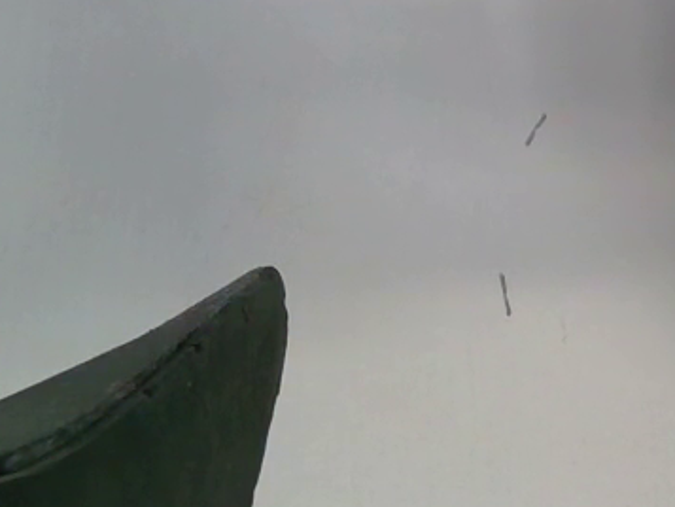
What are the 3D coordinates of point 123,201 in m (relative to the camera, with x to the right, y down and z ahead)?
(-0.054, -0.014, 0.227)

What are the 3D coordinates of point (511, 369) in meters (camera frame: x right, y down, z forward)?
(0.052, 0.035, 0.240)

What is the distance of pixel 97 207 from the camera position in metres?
0.23

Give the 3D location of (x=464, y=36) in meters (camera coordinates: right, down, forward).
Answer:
(0.039, -0.068, 0.249)

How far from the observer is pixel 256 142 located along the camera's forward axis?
0.23 m

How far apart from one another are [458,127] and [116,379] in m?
0.17

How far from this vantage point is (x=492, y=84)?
24.9 cm

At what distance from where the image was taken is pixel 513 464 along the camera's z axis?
0.24m

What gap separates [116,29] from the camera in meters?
0.23

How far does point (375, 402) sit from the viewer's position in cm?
23.2

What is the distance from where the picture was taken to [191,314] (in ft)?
0.41

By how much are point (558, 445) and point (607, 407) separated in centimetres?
2.0

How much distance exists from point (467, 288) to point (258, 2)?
10.3cm

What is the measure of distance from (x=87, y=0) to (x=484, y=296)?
13.6cm

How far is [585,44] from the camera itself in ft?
0.84

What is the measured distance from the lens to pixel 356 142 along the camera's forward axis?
0.24 meters

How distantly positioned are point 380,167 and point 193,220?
2.11 inches

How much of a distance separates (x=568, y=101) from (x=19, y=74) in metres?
0.16
